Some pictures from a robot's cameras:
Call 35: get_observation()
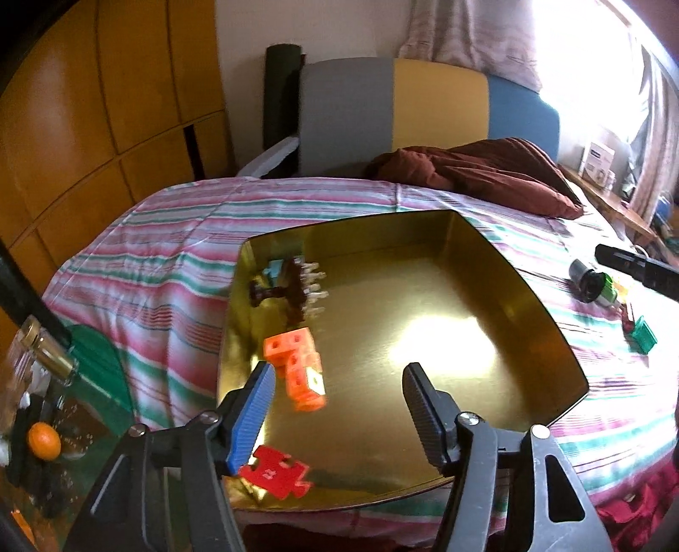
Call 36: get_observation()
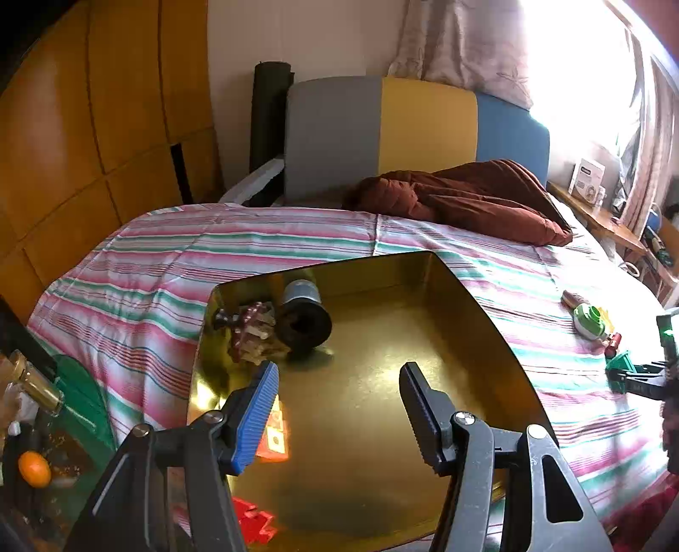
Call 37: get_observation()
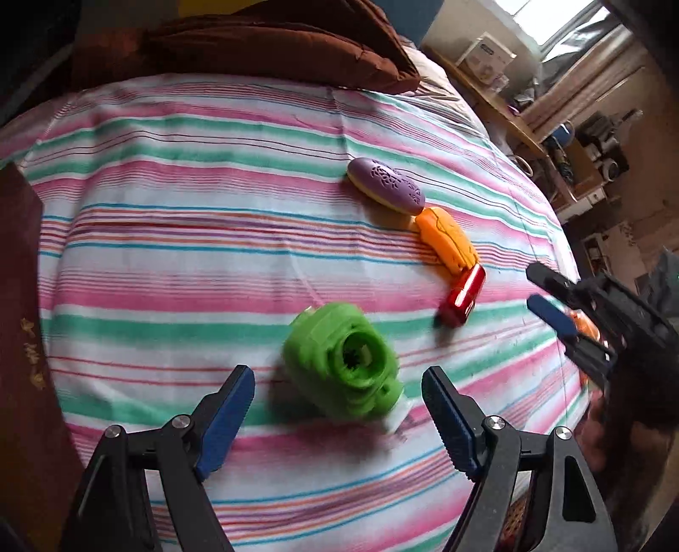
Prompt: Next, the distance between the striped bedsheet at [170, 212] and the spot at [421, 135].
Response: 0.318 m

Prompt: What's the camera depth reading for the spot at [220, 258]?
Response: 0.147 m

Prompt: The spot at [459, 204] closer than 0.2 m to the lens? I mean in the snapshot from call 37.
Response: no

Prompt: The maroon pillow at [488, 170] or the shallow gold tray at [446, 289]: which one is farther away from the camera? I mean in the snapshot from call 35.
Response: the maroon pillow

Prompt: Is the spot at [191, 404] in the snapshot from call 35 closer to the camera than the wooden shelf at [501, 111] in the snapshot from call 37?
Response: yes

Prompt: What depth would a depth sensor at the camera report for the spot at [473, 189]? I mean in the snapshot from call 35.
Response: 0.452 m

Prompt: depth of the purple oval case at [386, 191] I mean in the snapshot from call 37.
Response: 0.197 m

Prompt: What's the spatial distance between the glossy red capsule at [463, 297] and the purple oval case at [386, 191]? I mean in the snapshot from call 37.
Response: 0.105 m

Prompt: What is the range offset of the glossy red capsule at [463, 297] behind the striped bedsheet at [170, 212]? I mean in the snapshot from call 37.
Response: 0.051 m

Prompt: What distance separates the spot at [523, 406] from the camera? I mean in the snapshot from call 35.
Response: 0.175 m

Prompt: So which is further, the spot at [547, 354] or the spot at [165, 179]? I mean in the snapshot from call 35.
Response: the spot at [165, 179]

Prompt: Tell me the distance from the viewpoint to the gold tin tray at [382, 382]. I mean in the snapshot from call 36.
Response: 0.241 m

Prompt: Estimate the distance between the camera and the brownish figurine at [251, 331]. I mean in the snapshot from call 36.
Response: 0.227 m

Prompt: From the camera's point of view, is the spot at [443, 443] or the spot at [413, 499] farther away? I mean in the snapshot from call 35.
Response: the spot at [413, 499]

